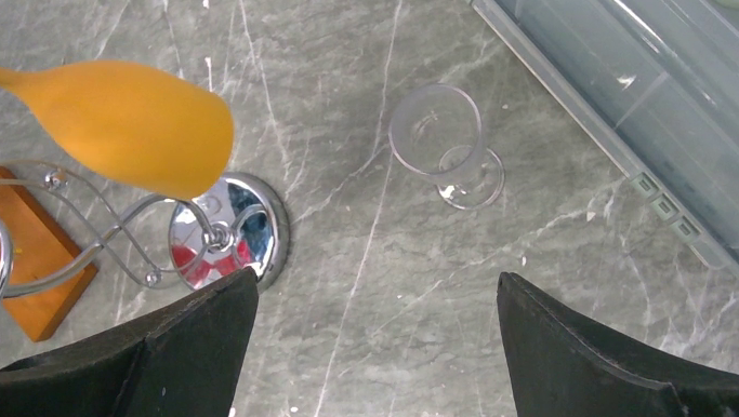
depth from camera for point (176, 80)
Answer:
309 millimeters
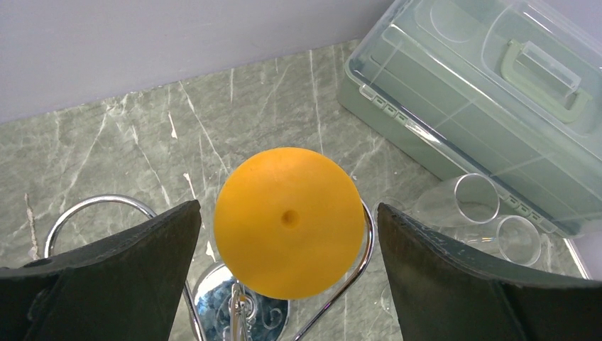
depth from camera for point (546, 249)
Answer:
556 millimeters
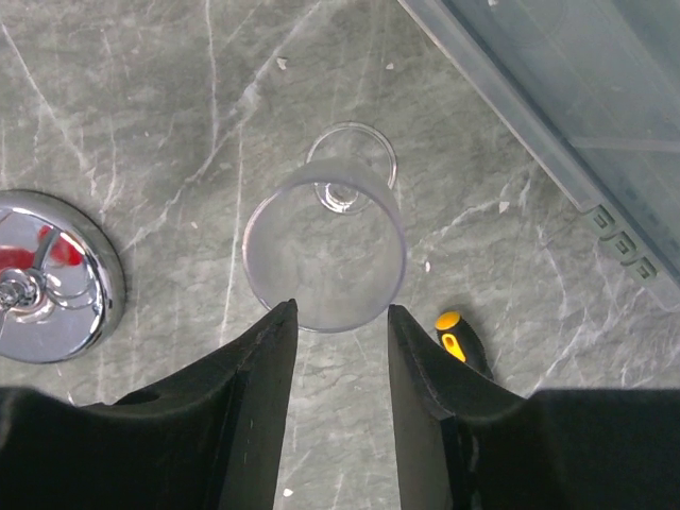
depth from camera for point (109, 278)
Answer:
374 millimeters
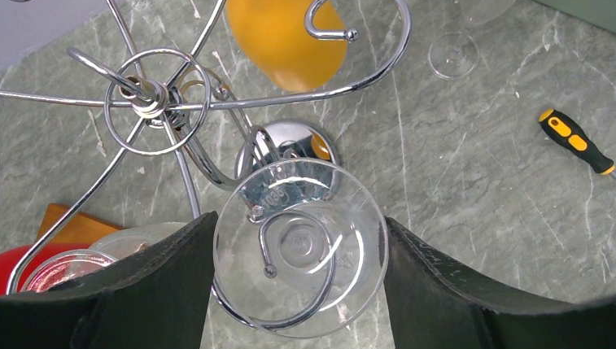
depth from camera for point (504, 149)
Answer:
451 millimeters
